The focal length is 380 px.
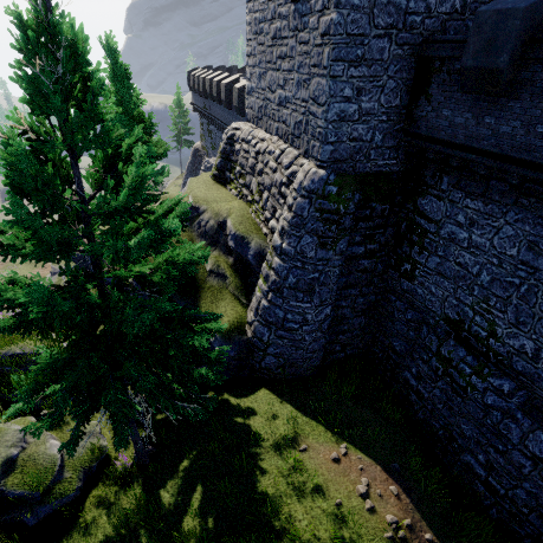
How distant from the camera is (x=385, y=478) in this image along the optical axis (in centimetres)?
1099

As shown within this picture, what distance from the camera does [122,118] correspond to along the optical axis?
14.0m

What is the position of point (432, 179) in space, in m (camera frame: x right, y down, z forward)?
(5.44, -3.07, 13.52)

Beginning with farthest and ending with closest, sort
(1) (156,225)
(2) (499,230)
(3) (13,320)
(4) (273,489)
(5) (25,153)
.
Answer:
(2) (499,230) > (4) (273,489) > (3) (13,320) > (1) (156,225) > (5) (25,153)

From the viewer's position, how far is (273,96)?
55.7ft

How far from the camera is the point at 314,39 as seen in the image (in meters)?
13.1

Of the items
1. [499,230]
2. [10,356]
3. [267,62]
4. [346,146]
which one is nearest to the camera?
[499,230]

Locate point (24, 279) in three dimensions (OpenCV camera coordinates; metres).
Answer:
(-5.92, 0.22, 8.78)

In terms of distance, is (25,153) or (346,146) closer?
(25,153)

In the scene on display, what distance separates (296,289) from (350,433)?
17.4 feet

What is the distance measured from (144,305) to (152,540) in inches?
269

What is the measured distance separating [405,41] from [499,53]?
3.40 meters

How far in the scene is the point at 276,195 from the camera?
1573cm

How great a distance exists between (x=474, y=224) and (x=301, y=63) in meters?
8.12

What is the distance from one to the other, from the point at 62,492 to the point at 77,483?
48 cm

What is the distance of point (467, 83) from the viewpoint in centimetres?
1096

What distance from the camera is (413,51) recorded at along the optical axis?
12.7 metres

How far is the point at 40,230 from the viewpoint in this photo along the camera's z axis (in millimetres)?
6543

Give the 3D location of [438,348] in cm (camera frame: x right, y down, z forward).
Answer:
(600, 284, 1380)

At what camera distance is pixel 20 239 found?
24.7 feet

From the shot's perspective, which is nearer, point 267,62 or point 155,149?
point 155,149

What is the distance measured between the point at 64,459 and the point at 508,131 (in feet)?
52.1

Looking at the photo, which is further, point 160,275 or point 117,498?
point 117,498
